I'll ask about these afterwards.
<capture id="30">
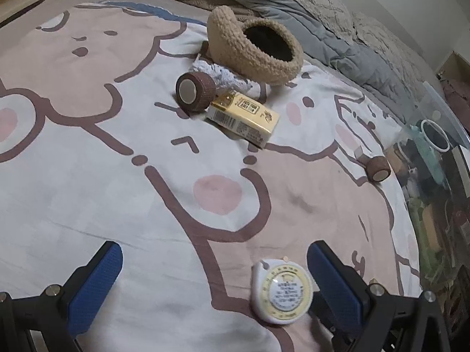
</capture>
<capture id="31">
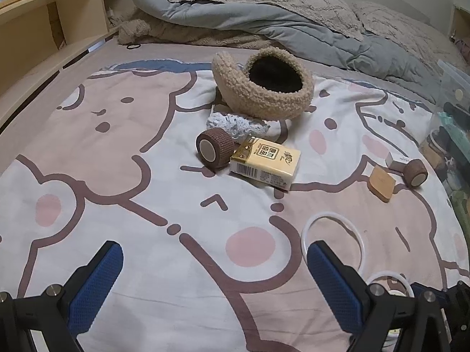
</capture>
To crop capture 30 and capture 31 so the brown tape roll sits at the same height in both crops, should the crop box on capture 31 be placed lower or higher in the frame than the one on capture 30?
lower
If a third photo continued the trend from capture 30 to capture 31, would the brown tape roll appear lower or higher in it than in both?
lower
